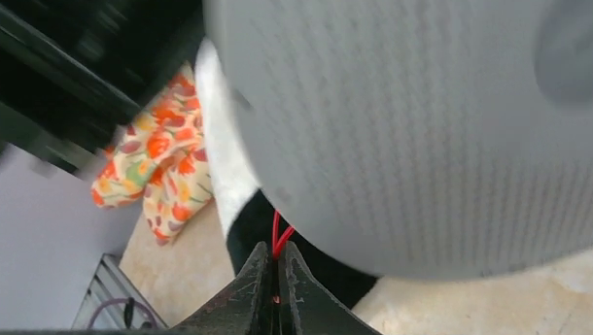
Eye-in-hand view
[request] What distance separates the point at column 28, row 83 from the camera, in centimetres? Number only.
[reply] 11.6
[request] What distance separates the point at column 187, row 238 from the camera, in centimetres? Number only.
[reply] 59.8
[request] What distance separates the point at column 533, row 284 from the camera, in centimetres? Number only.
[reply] 30.3
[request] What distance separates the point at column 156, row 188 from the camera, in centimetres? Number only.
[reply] 62.7
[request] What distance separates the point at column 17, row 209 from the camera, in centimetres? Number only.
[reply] 62.9
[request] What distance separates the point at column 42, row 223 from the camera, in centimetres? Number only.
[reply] 66.1
